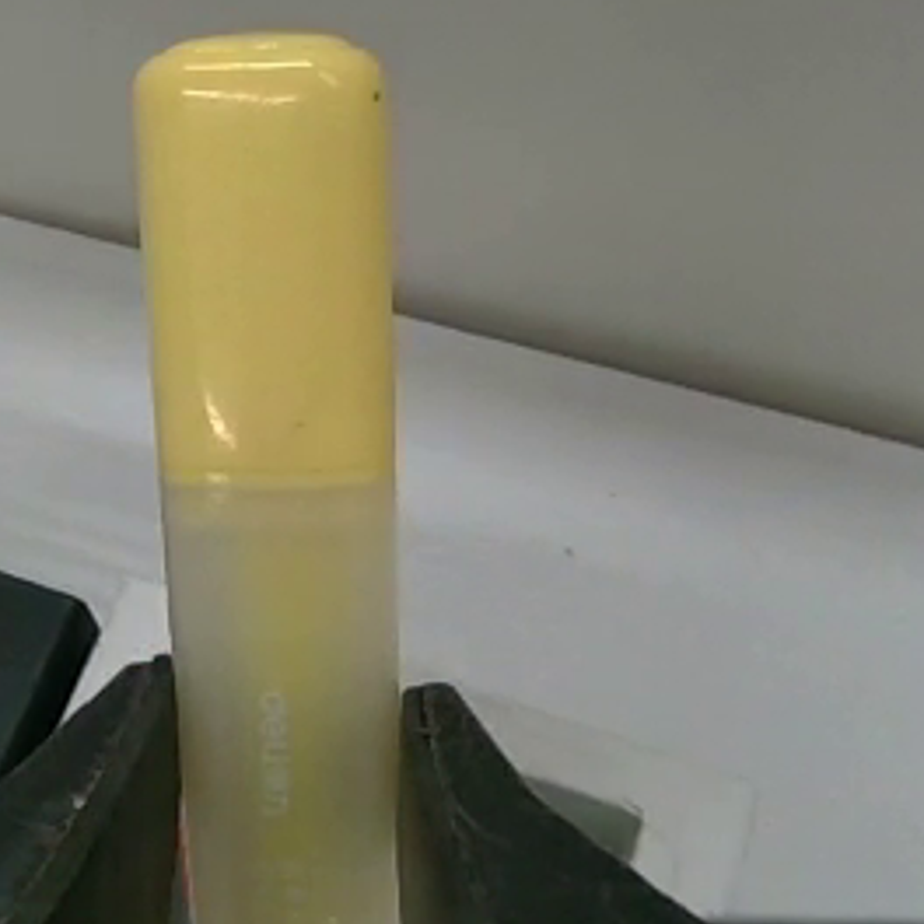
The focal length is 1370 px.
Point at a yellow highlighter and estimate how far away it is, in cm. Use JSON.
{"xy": [260, 124], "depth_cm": 11.7}
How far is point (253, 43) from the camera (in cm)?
11.9
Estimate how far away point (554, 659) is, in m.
0.352
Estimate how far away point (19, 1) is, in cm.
32.8
